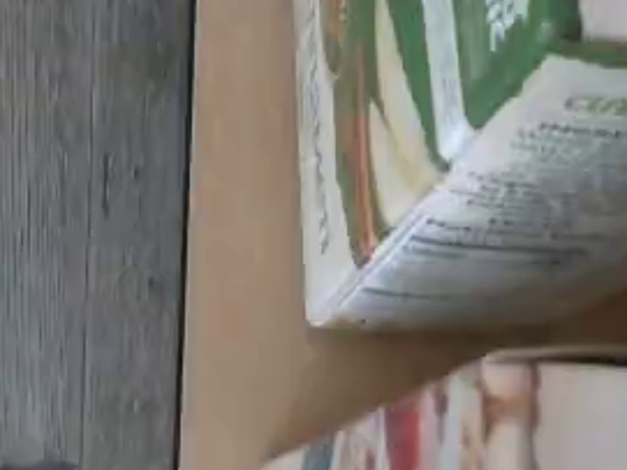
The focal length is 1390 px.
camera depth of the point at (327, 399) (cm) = 34
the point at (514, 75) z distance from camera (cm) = 16
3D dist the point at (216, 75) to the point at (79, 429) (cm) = 12
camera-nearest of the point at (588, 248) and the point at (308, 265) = point at (588, 248)
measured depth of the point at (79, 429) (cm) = 41
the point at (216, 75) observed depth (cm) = 36
